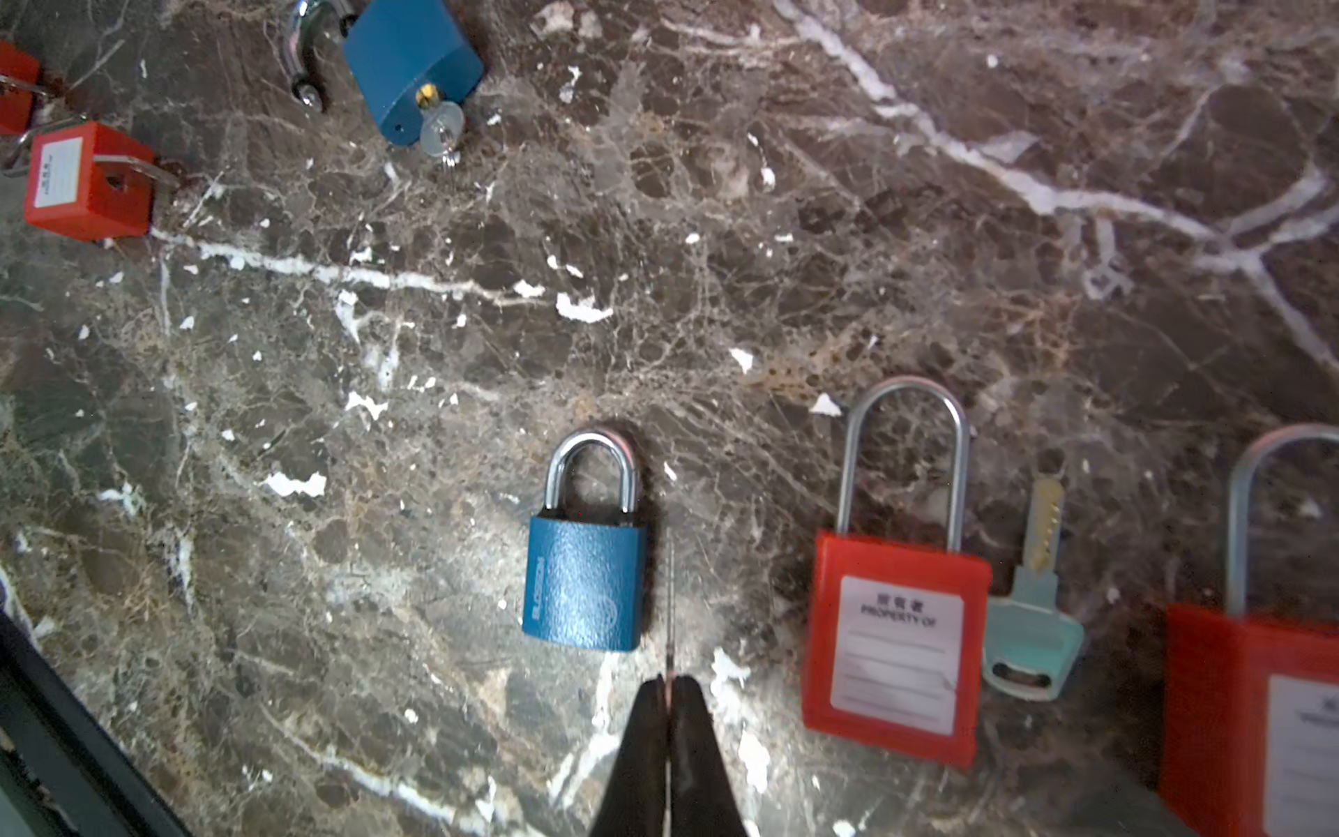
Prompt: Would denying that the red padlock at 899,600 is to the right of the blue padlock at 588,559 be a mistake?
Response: yes

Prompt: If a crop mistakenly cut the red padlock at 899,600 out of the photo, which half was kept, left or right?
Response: left

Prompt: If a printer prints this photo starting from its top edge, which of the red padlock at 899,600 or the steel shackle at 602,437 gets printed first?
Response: the steel shackle

